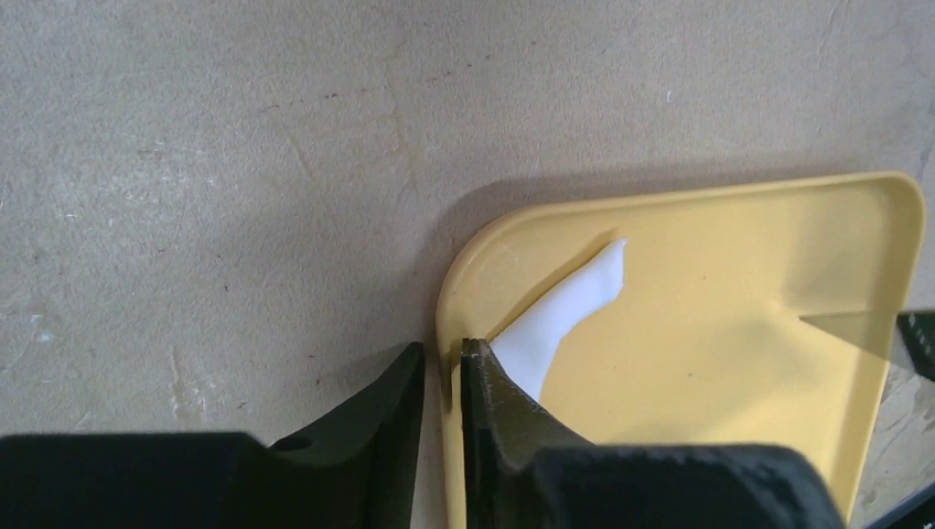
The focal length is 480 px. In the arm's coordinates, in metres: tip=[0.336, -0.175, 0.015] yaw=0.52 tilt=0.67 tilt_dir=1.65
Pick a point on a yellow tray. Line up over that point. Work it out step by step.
Yellow tray: pixel (696, 364)
Going straight down, the gripper lands at: (447, 343)
Error right in the picture ≈ 0.107 m
Error up in the picture ≈ -0.026 m
Picture right, in the arm's axes = (cos(yaw), sin(yaw)) = (cos(0.52), sin(0.52)) = (0.868, 0.497)
Picture up, in the arm's axes = (-sin(yaw), cos(yaw)) = (-0.497, 0.868)
Move = error right × picture right + error up × picture up = 0.107 × (0.868, 0.497) + (-0.026) × (-0.497, 0.868) = (0.106, 0.031) m
Target = tip + move = (0.336, -0.175) + (0.106, 0.031) = (0.442, -0.144) m
Length of the move = √(0.106² + 0.031²) = 0.110 m
Lined up already (within 0.02 m)? 0.110 ≥ 0.02, so no
